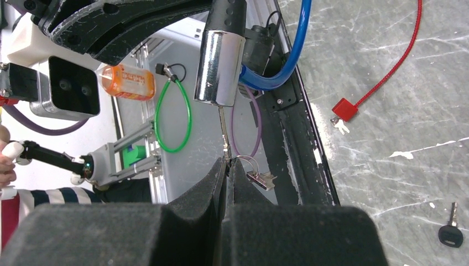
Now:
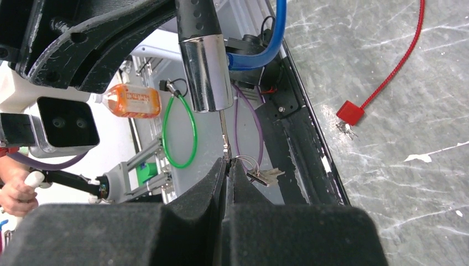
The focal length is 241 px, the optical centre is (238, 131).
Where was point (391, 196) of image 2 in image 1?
[374, 188]
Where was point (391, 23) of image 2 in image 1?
[389, 30]
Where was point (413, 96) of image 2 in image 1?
[403, 98]
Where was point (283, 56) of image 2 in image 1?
[286, 51]
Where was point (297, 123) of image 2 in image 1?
[293, 116]
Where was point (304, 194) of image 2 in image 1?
[294, 183]
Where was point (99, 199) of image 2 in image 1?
[82, 178]
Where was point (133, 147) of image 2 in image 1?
[114, 131]
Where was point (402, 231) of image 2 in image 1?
[381, 220]
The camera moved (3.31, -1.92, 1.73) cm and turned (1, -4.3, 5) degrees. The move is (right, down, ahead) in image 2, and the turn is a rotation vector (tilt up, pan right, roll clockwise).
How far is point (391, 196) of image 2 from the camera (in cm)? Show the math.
Same point in image 1: (374, 188)
Lens distortion: small
Corrected for the turn = (374, 188) rotated by (-1, 4.3, -5) degrees = (405, 182)
Shift in x = 405 - 391 = 14 px
Pixels from centre = 405 - 238 = 167 px
Depth = (focal length * move right - pixels from centre * move ahead) / shift = (241 * 3.31 - 167 * 1.73) / 14 = (797.71 - 288.91) / 14 = 508.8 / 14 = 36.3 cm
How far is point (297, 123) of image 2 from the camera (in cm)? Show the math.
Same point in image 1: (293, 116)
Lens distortion: small
Corrected for the turn = (293, 116) rotated by (-1, 4.3, -5) degrees = (311, 114)
Shift in x = 311 - 297 = 14 px
Pixels from centre = 311 - 238 = 73 px
Depth = (focal length * move right - pixels from centre * move ahead) / shift = (241 * 3.31 - 73 * 1.73) / 14 = (797.71 - 126.29) / 14 = 671.42 / 14 = 48.0 cm
